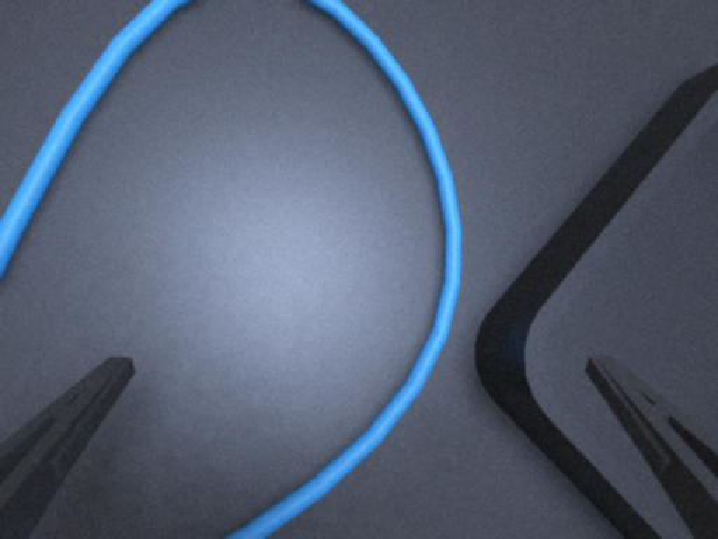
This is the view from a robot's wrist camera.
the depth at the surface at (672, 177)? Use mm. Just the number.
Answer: 221
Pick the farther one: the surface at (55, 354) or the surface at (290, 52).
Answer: surface at (290, 52)
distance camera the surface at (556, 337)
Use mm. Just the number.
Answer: 194
